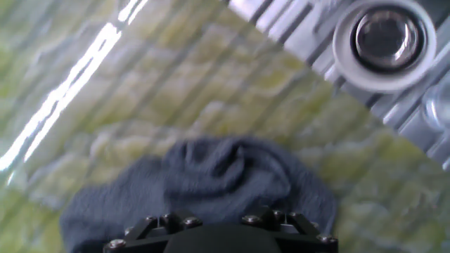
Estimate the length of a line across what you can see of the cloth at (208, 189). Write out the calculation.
Actual size ≈ 24.5 cm
Edge pixels: (72, 200), (321, 181)
Apparent size = √((321 − 72)² + (200 − 181)²) = 250 px
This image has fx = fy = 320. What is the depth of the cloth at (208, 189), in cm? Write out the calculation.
Depth = focal length × actual size / apparent size = 320 × 24.5 / 250 = 31.4 cm
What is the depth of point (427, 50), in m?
0.324
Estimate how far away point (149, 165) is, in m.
0.286
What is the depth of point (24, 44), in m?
0.384
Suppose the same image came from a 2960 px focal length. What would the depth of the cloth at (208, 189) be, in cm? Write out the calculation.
Depth = focal length × actual size / apparent size = 2960 × 24.5 / 250 = 290.1 cm
